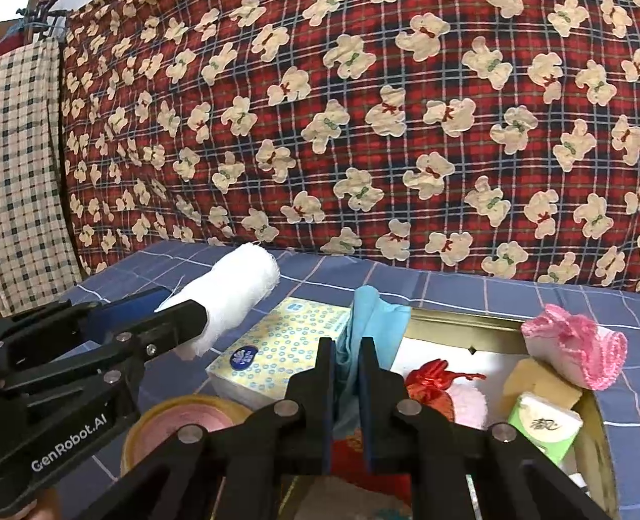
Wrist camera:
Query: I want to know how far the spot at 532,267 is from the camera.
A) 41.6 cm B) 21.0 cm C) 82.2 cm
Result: A
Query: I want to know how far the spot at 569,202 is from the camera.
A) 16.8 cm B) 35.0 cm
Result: B
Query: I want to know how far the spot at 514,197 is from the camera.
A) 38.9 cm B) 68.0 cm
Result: A
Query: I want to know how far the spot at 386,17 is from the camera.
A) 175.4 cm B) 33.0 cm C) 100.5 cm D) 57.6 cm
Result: B
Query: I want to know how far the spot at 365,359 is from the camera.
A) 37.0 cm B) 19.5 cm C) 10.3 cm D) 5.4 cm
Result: C
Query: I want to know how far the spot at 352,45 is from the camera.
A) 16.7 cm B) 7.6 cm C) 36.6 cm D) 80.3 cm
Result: C
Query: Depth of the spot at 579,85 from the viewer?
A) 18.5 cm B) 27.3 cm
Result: B
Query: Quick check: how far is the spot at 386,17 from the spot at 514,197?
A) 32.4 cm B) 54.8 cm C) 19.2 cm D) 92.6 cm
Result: A
